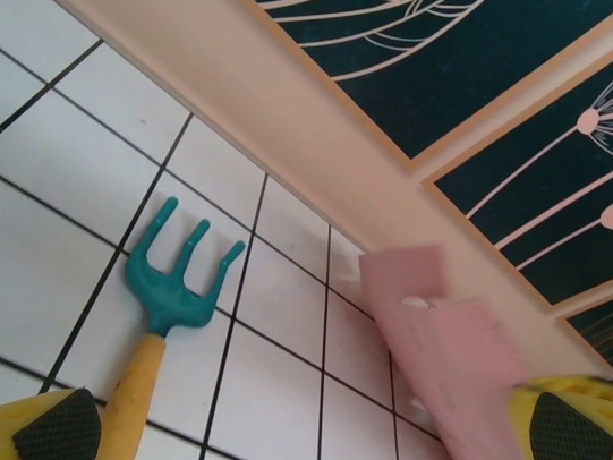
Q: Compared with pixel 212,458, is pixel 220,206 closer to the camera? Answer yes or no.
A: No.
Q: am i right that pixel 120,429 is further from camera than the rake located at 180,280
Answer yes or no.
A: No.
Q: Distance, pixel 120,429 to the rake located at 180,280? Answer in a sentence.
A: The direct distance between pixel 120,429 and the rake located at 180,280 works out to 4.7 inches.
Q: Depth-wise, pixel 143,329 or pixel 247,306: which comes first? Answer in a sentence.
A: In this photo, of pixel 143,329 and pixel 247,306, the one closer to the camera is pixel 143,329.
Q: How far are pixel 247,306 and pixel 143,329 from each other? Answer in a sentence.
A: The distance from pixel 247,306 to pixel 143,329 is 3.8 inches.
